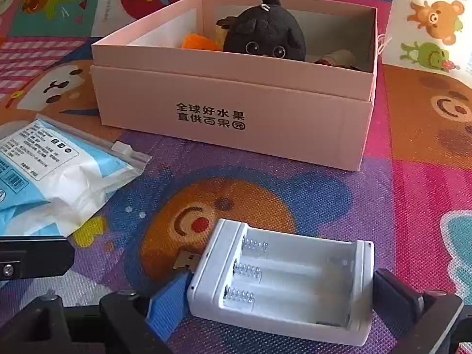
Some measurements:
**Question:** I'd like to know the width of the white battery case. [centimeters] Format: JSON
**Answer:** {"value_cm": 4.1}

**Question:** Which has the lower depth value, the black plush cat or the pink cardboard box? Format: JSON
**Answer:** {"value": "pink cardboard box"}

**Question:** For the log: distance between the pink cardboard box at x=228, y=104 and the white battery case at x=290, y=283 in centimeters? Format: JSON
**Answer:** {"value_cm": 12.7}

